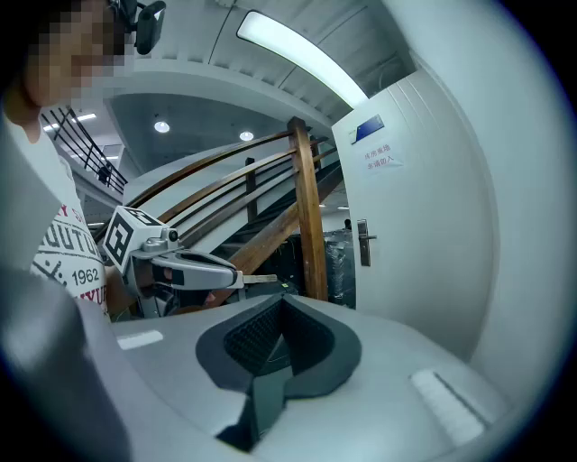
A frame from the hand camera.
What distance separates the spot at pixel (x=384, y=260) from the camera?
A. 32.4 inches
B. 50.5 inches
A
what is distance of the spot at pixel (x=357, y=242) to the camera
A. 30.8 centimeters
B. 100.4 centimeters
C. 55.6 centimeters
B
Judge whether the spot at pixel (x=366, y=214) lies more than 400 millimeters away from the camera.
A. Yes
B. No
A
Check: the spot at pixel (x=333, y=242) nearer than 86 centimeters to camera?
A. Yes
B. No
B
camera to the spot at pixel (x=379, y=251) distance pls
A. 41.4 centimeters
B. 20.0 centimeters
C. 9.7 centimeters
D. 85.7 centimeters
D
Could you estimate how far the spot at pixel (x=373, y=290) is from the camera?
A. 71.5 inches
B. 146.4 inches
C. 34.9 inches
C
